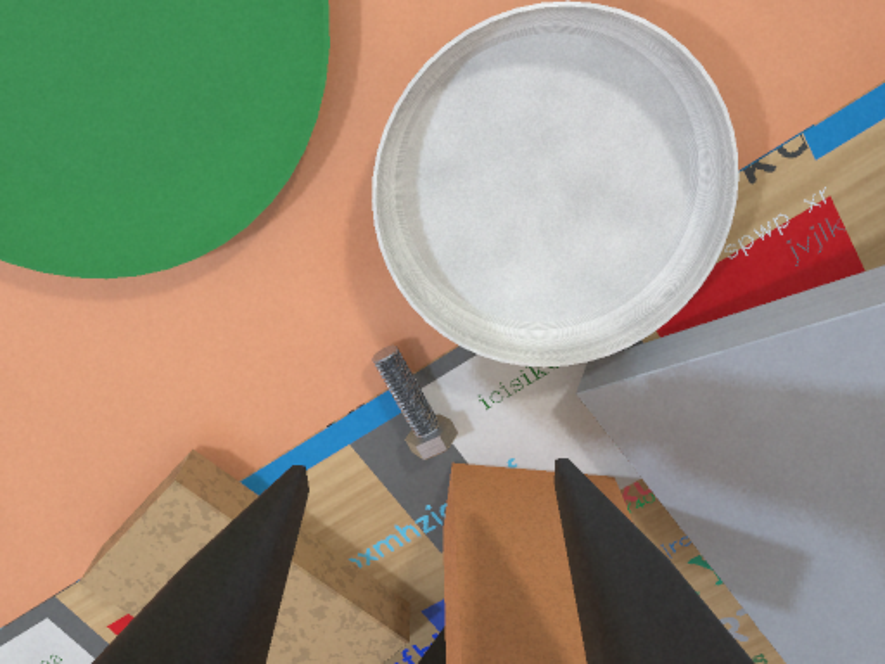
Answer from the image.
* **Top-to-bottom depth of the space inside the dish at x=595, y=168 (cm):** 1.8
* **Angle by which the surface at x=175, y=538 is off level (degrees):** 0
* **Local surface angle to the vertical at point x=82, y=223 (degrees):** 69
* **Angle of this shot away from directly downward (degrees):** 23
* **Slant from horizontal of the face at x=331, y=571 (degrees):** 90
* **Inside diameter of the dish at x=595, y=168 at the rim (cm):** 10.2
